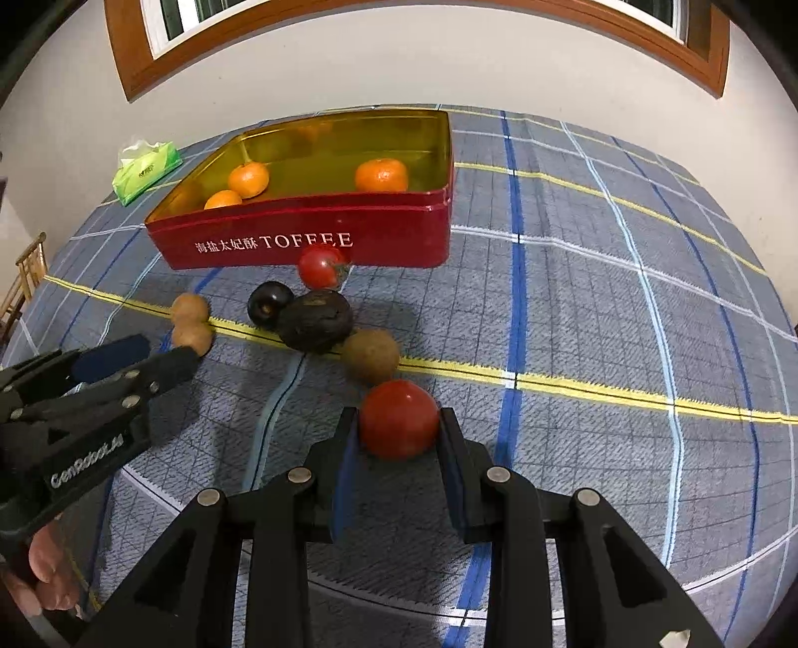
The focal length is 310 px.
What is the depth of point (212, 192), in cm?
25.1
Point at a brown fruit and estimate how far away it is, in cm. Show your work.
Pixel: (369, 354)
Edges: (341, 357), (399, 357)
Size in pixels = 399 - 341 = 58 px
Actual size ~ 2.5 cm
Depth = focal length * actual size / size in pixels = 310 * 2.5 / 58 = 13.4 cm
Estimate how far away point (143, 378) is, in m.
0.102
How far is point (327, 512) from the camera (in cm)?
6.7
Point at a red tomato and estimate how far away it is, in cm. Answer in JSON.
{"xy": [397, 426], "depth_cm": 10.5}
